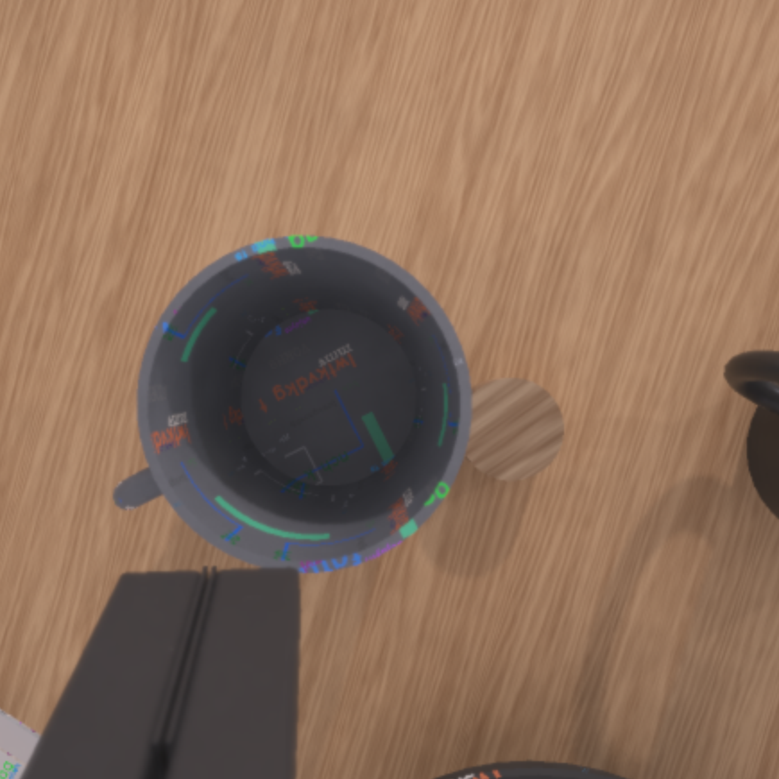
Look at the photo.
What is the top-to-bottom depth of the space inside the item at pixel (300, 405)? 9 cm
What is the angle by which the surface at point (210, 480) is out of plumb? 5 deg
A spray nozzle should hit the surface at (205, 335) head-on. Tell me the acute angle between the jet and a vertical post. 85 deg
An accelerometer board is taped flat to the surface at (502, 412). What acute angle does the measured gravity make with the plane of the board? 90 deg
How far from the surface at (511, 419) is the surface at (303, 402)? 8 cm
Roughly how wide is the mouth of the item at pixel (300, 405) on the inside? 9 cm
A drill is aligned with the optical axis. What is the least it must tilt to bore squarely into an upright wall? 89 deg
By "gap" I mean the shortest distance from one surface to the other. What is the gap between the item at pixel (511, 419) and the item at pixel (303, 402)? 1 cm
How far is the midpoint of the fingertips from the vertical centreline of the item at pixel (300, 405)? 3 cm
